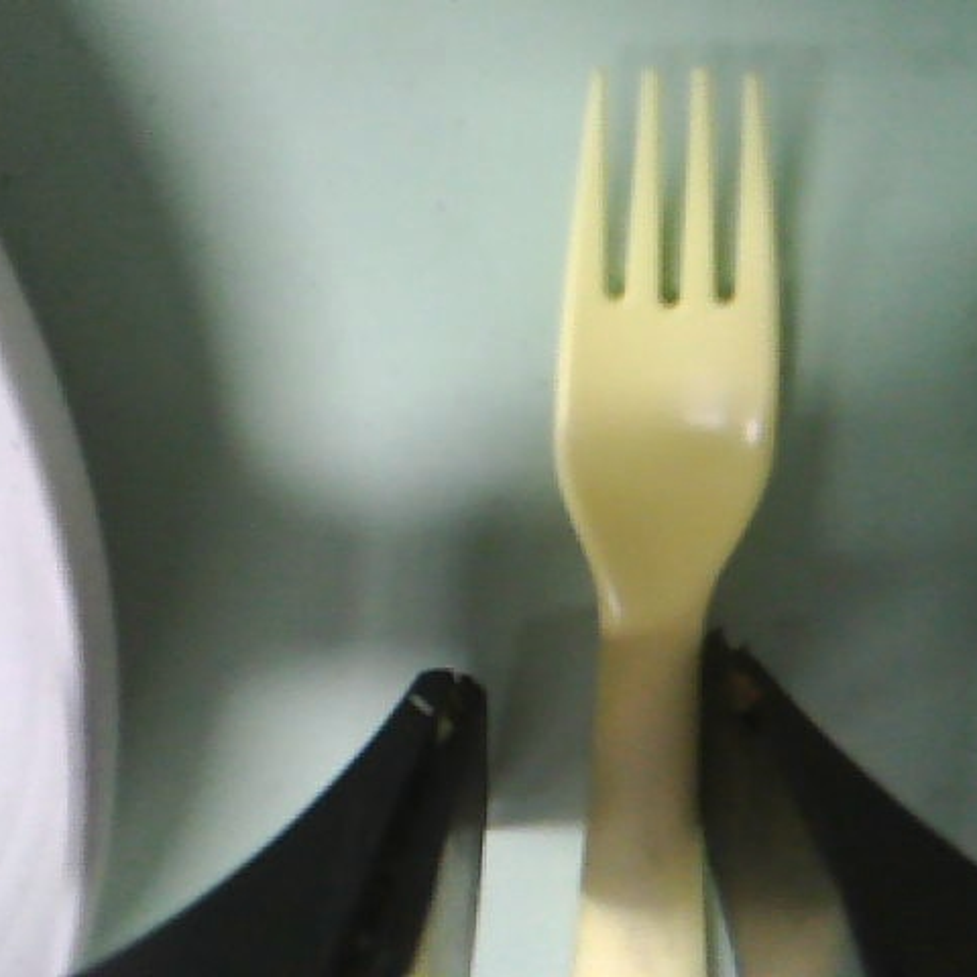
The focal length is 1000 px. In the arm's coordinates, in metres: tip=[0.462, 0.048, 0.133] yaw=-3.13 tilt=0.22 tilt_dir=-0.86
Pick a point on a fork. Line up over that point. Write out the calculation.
Fork: at (664, 418)
Where the gripper would land: (595, 739)
Gap right in the image: about 0.008 m
Gap up in the image: about 0.038 m
Image right, in the arm's axes = (cos(yaw), sin(yaw)) = (cos(-3.13), sin(-3.13)) = (-1.000, -0.012)
Image up, in the arm's axes = (-sin(yaw), cos(yaw)) = (0.012, -1.000)
Move = gap right * image right + gap up * image up = 0.008 * (-1.000, -0.012) + 0.038 * (0.012, -1.000) = (-0.008, -0.038) m
Goal = tip + move = (0.462, 0.048) + (-0.008, -0.038) = (0.454, 0.010) m
Length of the move = sqrt((-0.008)^2 + (-0.038)^2) = 0.039 m
Lined up already (within 0.02 m)? 0.039 >= 0.02, so no
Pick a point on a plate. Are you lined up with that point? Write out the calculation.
Plate: at (17, 609)
Where the gripper would land: (595, 739)
Gap right in the image: about -0.072 m
Gap up in the image: about 0.015 m
Image right, in the arm's axes = (cos(yaw), sin(yaw)) = (cos(-3.13), sin(-3.13)) = (-1.000, -0.012)
Image up, in the arm's axes = (-sin(yaw), cos(yaw)) = (0.012, -1.000)
Move = gap right * image right + gap up * image up = -0.072 * (-1.000, -0.012) + 0.015 * (0.012, -1.000) = (0.072, -0.014) m
Goal = tip + move = (0.462, 0.048) + (0.072, -0.014) = (0.534, 0.034) m
Length of the move = sqrt(0.072^2 + (-0.014)^2) = 0.073 m
Lined up (within 0.02 m)? 0.073 >= 0.02, so no
